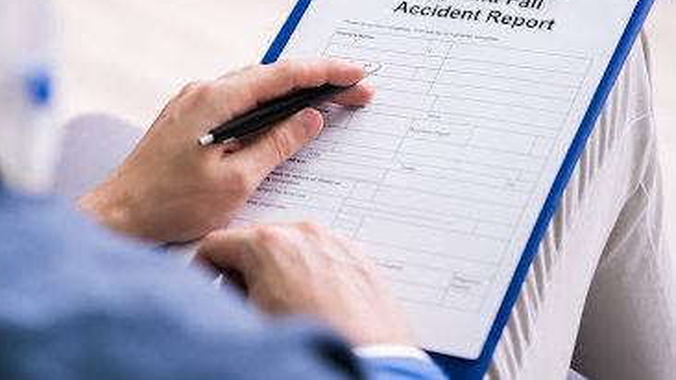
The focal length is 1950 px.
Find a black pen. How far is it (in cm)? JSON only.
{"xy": [277, 111], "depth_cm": 128.5}
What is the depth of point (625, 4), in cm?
133.4
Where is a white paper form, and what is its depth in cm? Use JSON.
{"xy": [446, 126], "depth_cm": 128.8}
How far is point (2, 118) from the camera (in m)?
0.928
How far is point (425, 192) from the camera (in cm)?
124.5
